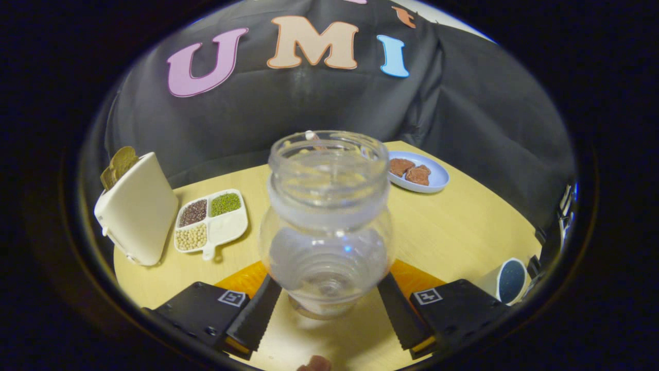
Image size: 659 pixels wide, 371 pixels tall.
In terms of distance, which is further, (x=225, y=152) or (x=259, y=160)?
(x=259, y=160)

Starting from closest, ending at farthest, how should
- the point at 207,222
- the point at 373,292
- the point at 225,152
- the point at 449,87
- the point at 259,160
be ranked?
1. the point at 373,292
2. the point at 207,222
3. the point at 225,152
4. the point at 259,160
5. the point at 449,87

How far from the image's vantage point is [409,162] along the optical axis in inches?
17.07

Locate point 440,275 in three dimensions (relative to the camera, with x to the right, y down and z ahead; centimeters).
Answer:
(15.1, 13.5, 17.4)

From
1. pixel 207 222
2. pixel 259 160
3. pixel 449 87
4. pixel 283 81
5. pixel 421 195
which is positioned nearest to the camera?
pixel 207 222

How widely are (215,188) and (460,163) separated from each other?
1183 mm

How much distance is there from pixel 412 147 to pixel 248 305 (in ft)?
2.344

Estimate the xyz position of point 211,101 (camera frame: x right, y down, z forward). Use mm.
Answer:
(-374, -320, 336)

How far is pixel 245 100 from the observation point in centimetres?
39.4

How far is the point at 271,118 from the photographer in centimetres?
47.5

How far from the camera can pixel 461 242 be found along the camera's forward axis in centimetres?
22.2

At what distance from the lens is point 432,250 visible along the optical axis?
0.709 ft

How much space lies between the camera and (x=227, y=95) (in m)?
0.351

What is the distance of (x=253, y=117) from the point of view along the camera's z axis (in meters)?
0.443

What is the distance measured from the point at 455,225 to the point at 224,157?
0.679 metres

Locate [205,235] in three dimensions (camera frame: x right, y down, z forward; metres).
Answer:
(-0.205, 0.079, 0.204)

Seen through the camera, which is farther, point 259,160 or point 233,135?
point 259,160

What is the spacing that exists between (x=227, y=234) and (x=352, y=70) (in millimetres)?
686

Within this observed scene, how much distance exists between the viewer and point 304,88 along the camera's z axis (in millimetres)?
451

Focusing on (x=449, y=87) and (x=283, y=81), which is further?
(x=449, y=87)

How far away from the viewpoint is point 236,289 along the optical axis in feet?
0.245

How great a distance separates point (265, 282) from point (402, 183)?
33.7cm

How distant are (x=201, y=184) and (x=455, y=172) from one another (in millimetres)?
762
